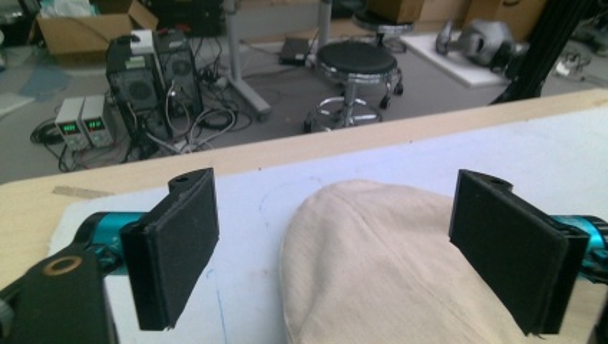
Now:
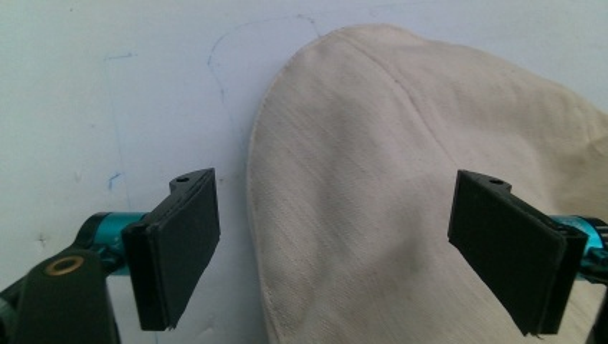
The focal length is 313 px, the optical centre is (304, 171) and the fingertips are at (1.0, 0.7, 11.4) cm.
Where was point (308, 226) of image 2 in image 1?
[308, 284]
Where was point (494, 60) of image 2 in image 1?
[419, 193]
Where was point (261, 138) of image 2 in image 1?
[286, 244]
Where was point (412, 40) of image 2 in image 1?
[372, 186]
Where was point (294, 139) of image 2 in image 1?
[302, 243]
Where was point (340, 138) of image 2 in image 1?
[323, 240]
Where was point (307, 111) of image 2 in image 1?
[308, 228]
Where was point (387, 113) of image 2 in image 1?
[348, 226]
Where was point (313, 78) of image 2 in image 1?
[311, 211]
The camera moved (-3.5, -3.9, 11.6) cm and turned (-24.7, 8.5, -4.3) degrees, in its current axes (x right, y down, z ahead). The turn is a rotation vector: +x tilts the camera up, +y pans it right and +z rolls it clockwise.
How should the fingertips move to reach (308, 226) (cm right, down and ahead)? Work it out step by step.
Match in image 1: (308, 284)
Lens distortion: small
With the camera's turn undone = (308, 284) rotated by (24.7, -8.5, 4.3) degrees = (259, 143)
Disparity in y = 143 - 226 = -83 px
Pixels from centre = 143 - 171 = -28 px
Depth = (focal length × move down - pixels from centre × move ahead) / disparity = (313 × (-3.9) - (-28) × 11.6) / (-83) = (-1220.7 - (-324.8)) / (-83) = -895.9 / (-83) = 10.8 cm
Right of the camera = (x - centre x) × depth / focal length = (308 - 304) × 10.8 / 313 = 0.1 cm
Down from the camera = (y - centre y) × depth / focal length = (226 - 171) × 10.8 / 313 = 1.9 cm
Offset = (right, down, depth) - fingertips = (0.1, 1.9, 10.8) - (1.0, 0.7, 11.4) = (-0.9, 1.2, -0.6) cm
Is that point where the fingertips would close? yes
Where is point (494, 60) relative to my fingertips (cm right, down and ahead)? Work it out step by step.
Match in image 1: (419, 193)
Lens distortion: small
With the camera's turn undone = (419, 193) rotated by (24.7, -8.5, 4.3) degrees = (376, 62)
Disparity in x = 376 - 494 = -118 px
Pixels from centre = 376 - 304 = 72 px
Depth = (focal length × move right - pixels from centre × move ahead) / disparity = (313 × (-3.5) - 72 × 11.6) / (-118) = (-1095.5 - 835.2) / (-118) = -1930.7 / (-118) = 16.4 cm
Right of the camera ≈ 10.1 cm
Down from the camera ≈ -5.9 cm
Offset = (right, down, depth) - fingertips = (10.1, -5.9, 16.4) - (1.0, 0.7, 11.4) = (9.1, -6.6, 5.0) cm
Is that point where the fingertips would close? no
